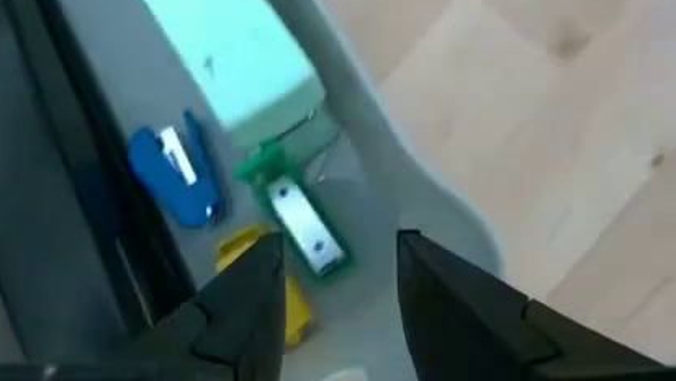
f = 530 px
| the long black stapler seen at (x=31, y=185) depth (from camera) | 5 inches |
| the small blue staple remover seen at (x=174, y=172) depth | 7 inches |
| measured depth of pixel (x=197, y=192) | 7 inches |
| pixel (x=12, y=146) distance from lens | 5 inches |
| sensor-to-pixel (x=529, y=12) distance | 8 inches |
